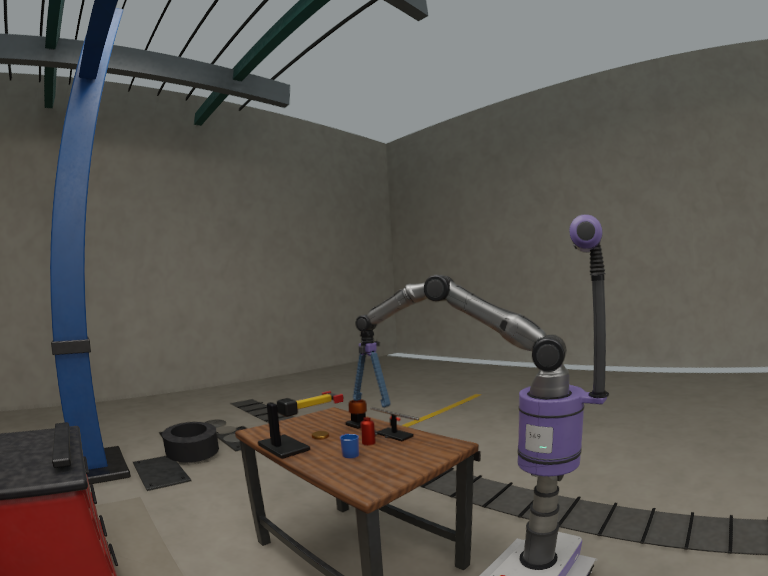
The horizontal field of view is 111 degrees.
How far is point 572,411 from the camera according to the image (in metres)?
1.420

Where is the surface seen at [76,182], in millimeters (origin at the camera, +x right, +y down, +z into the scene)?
(-2869, -984, 2814)

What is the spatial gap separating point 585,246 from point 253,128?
7969 mm

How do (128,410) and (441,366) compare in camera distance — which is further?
(441,366)

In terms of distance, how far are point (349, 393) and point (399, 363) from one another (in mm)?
2735

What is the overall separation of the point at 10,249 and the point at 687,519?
28.488 ft

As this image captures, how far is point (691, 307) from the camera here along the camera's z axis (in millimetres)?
5419

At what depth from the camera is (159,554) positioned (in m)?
1.834

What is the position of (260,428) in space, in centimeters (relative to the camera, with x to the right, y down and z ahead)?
(-75.5, 85.9, 223.1)

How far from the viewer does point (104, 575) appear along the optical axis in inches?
44.38

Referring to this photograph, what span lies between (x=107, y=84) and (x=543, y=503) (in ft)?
27.878

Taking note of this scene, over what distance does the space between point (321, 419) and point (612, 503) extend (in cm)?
217.8

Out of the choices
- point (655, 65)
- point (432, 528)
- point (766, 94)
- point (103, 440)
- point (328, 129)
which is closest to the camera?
point (432, 528)

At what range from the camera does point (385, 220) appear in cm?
1040.8

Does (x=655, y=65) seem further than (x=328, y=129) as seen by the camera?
No

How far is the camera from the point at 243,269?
24.624 ft

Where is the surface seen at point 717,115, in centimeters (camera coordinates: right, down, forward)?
(589.6, -305.0, 474.2)

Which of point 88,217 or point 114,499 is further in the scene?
point 88,217

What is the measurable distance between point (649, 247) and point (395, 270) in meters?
6.340

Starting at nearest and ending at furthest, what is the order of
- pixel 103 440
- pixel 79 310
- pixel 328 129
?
pixel 79 310 → pixel 103 440 → pixel 328 129

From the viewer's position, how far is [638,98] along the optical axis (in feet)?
19.034

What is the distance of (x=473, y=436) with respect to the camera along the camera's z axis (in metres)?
4.019

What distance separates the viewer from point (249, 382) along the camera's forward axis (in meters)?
7.286
